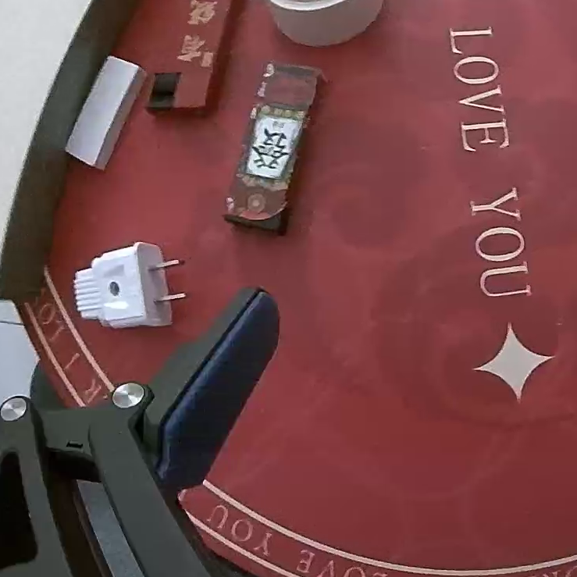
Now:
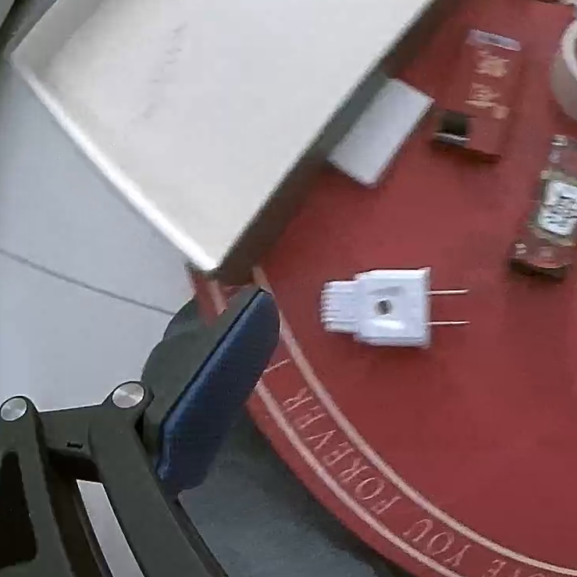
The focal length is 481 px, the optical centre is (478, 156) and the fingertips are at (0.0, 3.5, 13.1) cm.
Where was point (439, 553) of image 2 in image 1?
[245, 541]
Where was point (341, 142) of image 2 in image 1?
[71, 132]
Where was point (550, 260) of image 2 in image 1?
[261, 209]
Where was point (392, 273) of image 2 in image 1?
[117, 253]
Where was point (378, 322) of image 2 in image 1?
[111, 304]
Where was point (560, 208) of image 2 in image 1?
[268, 148]
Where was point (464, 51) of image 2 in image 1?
[183, 6]
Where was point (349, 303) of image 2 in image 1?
[93, 289]
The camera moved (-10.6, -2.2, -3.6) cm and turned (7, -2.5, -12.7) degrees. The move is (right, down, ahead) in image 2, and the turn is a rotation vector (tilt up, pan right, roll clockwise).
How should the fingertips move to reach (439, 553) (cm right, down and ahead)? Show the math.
Same point in image 1: (245, 541)
Lens distortion: too large to triangulate
Depth by eye ≈ 15.3 cm
Right of the camera ≈ -1.6 cm
Down from the camera ≈ 16.9 cm
Offset = (right, down, depth) − fingertips = (-1.6, 16.9, 15.3) − (0.0, 3.5, 13.1) = (-1.6, 13.4, 2.2) cm
Between the fingers? no
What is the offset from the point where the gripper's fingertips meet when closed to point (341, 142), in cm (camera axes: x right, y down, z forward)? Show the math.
Same point in image 1: (71, 132)
Lens distortion: too large to triangulate
Depth by eye ≈ 20.6 cm
Right of the camera = (x − centre x) × depth ÷ focal length = (341 − 478) × 20.6 ÷ 481 = -5.9 cm
Down from the camera = (y − centre y) × depth ÷ focal length = (142 − 156) × 20.6 ÷ 481 = -0.6 cm
Offset = (right, down, depth) − fingertips = (-5.9, -0.6, 20.6) − (0.0, 3.5, 13.1) = (-5.9, -4.1, 7.5) cm
Between the fingers? no
